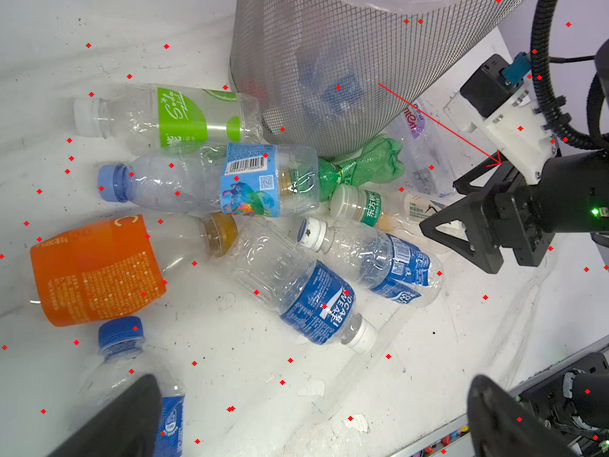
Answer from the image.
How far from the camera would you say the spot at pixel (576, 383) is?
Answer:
16.2 in.
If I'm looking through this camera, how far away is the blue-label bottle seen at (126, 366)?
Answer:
10.3 in.
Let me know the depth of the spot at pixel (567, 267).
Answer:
20.4 in.
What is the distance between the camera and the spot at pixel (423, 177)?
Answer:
17.9 in.
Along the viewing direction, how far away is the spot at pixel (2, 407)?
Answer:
9.3 in.
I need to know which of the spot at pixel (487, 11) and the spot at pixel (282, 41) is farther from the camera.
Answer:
The spot at pixel (282, 41).
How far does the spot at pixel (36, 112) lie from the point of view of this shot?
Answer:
11.8 in.
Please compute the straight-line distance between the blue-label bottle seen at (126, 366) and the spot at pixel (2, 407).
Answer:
3.1 in.
